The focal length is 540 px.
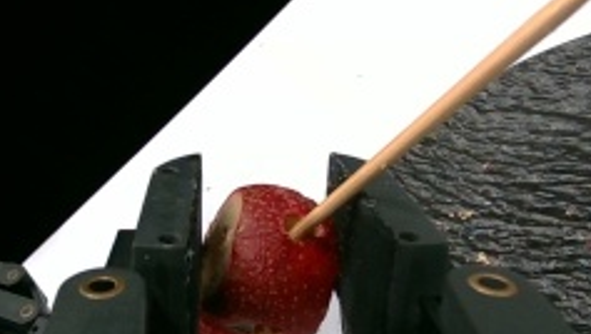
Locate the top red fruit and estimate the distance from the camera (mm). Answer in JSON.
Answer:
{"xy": [270, 265], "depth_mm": 90}

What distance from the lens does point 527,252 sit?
8.41 inches

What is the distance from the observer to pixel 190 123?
51.0 centimetres

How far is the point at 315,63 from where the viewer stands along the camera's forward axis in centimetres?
44.1

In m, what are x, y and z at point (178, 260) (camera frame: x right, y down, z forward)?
(-0.017, 0.013, 0.075)

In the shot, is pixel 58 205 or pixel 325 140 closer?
pixel 325 140

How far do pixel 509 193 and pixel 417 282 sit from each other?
0.172 metres

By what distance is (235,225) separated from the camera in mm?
94

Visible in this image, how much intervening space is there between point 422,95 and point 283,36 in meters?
0.220

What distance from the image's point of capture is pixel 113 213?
0.476 m

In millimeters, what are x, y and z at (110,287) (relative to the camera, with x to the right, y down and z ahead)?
(-25, 16, 70)

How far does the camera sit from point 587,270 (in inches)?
7.77

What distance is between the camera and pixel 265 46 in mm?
526

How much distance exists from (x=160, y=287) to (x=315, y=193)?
0.831 ft

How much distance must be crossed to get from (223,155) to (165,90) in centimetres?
61.7

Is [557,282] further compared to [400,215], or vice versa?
[557,282]

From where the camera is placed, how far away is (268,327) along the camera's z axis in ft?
0.300

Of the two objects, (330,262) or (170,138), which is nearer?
(330,262)
